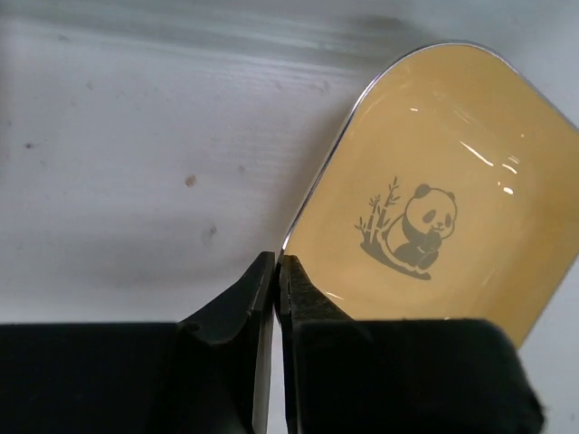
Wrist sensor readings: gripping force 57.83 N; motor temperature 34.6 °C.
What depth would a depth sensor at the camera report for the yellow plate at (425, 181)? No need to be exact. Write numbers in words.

one hundred seventy-one millimetres

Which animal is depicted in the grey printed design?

A panda

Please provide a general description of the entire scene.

A black gripper is positioned at the edge of a shallow yellow plate with rounded corners, which is decorated with a grey panda and bamboo design. The plate is tilted above a pale, greyish-white surface that bears a few small brown spots.

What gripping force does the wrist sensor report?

57.83 N

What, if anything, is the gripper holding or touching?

The edge of a yellow plate

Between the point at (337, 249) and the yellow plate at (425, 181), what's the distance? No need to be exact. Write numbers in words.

fifty-four millimetres

